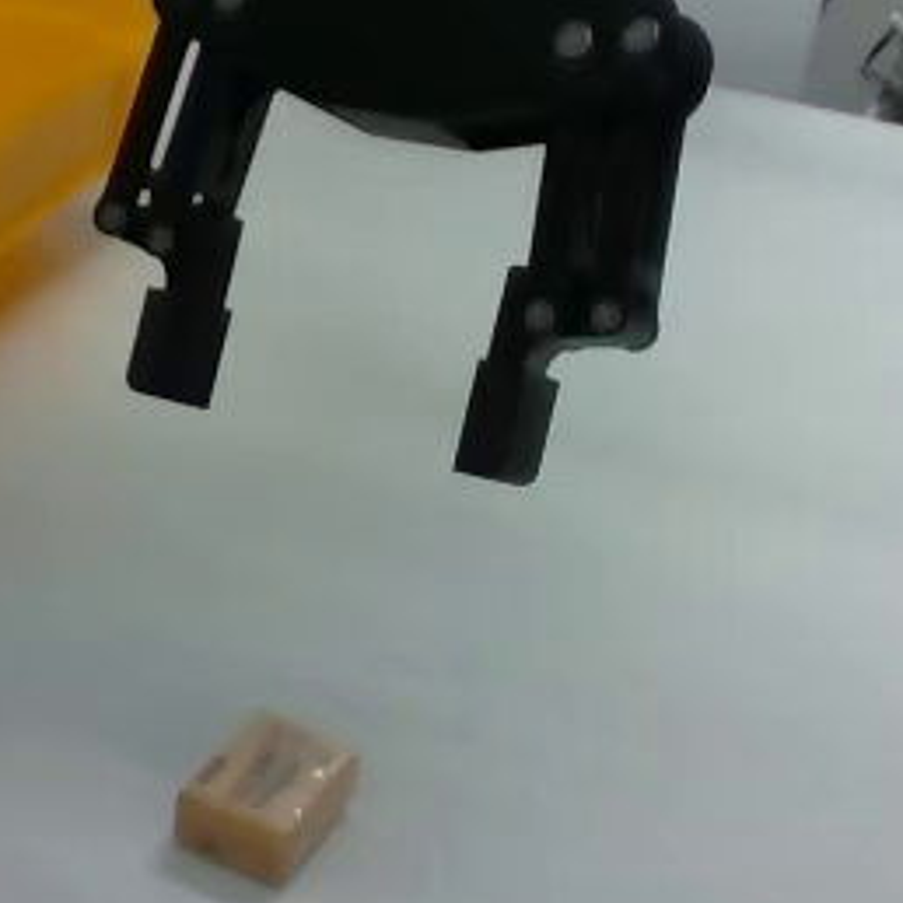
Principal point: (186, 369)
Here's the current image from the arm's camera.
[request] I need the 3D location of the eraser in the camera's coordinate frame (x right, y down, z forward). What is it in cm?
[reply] [1.4, 7.5, 37.4]
